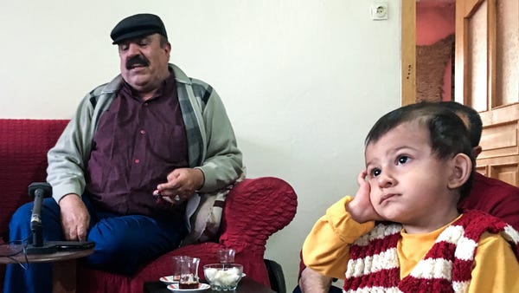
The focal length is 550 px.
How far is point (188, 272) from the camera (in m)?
1.443
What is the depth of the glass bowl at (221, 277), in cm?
142.6
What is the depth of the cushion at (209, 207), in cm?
192.2
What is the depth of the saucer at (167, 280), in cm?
151.1
